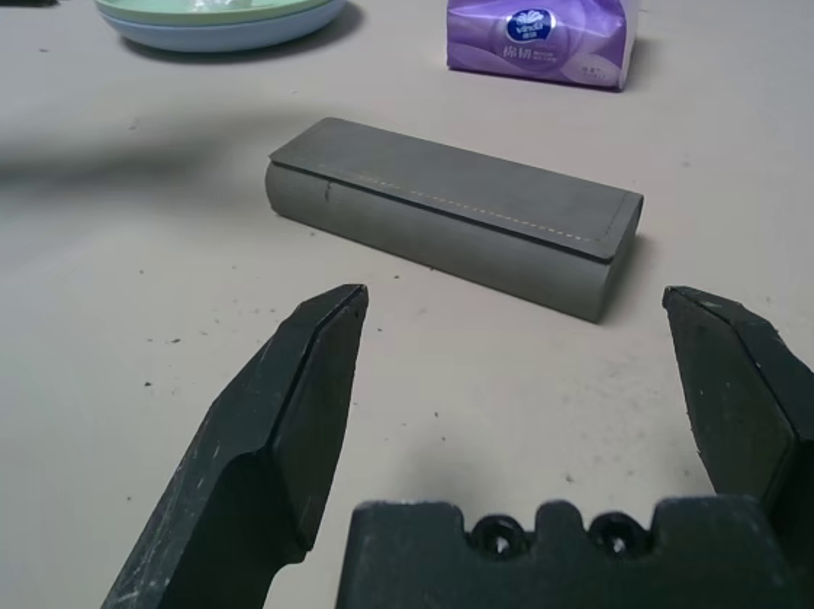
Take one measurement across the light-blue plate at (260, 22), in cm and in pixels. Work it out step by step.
Real span ≈ 14.7 cm
Edges: (123, 35), (335, 16)
Span in the image = √((335 - 123)² + (35 - 16)²) = 213 px
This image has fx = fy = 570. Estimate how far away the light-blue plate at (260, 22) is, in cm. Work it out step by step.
Distance from the camera = focal length · real span / span in the image = 570 · 14.7 / 213 = 39.3 cm
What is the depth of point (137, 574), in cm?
6.0
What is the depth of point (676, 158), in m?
0.294
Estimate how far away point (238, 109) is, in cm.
33.2
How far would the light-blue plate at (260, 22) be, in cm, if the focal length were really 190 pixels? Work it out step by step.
Distance from the camera = focal length · real span / span in the image = 190 · 14.7 / 213 = 13.1 cm
